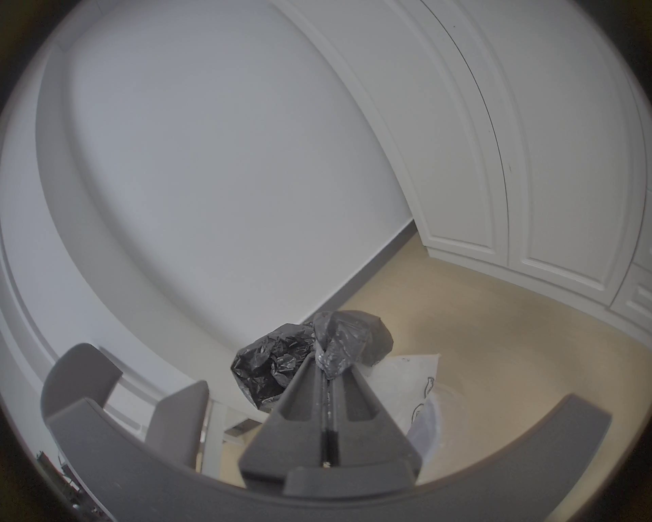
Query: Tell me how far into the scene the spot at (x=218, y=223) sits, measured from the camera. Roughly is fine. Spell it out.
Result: Six hundred eighteen millimetres
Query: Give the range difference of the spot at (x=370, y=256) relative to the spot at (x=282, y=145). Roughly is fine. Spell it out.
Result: Three hundred five millimetres
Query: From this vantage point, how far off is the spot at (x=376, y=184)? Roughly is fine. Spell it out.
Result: Eight hundred forty-five millimetres
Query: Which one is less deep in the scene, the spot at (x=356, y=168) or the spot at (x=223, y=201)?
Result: The spot at (x=223, y=201)
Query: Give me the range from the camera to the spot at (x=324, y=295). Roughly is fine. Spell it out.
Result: Eight hundred eighty-six millimetres
